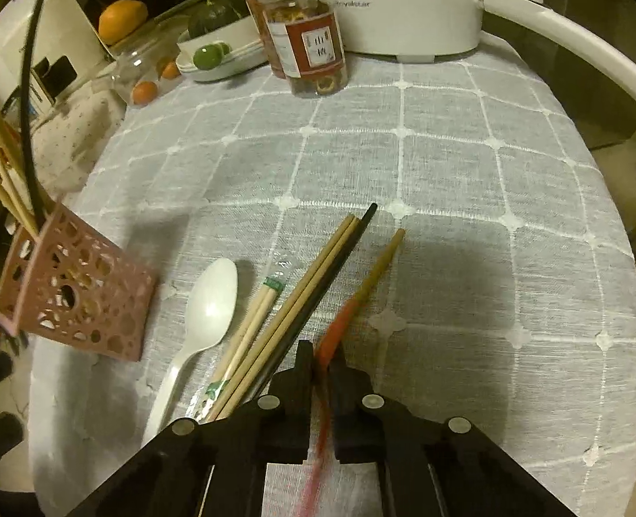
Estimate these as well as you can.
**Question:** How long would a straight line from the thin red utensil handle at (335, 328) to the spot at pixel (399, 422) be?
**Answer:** 6.5 centimeters.

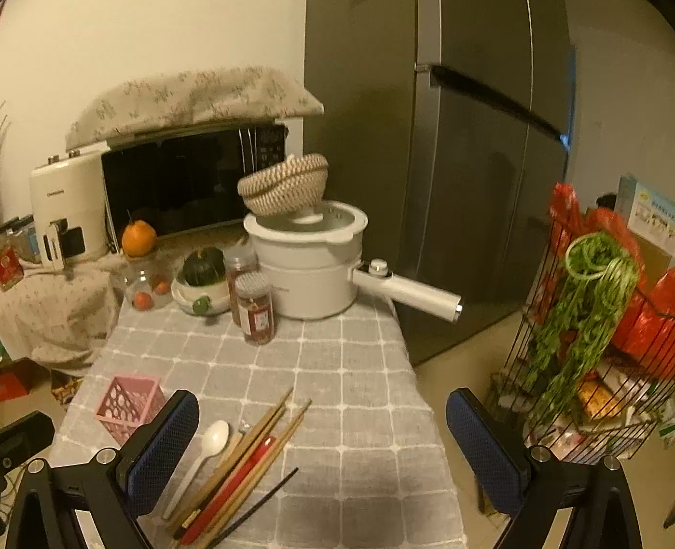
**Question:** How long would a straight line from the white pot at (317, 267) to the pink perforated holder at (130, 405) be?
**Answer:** 37.1 centimeters.

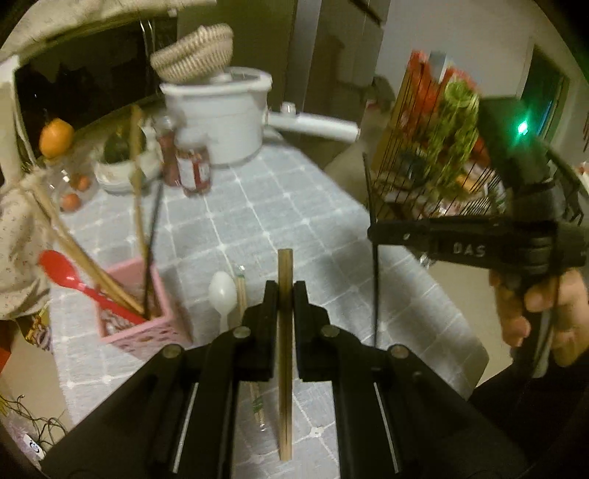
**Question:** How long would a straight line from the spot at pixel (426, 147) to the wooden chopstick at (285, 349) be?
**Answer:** 52.4 centimeters.

